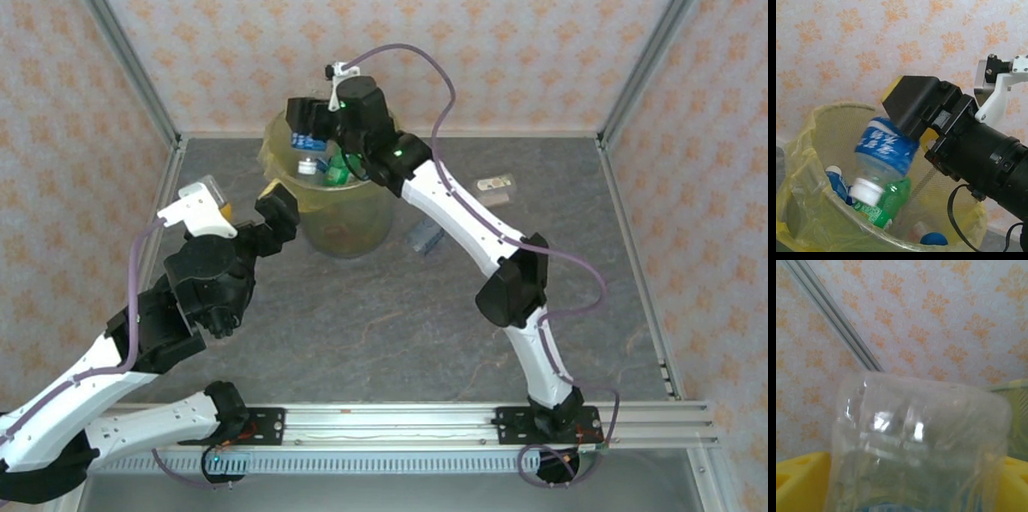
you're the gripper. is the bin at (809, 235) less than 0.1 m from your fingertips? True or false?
False

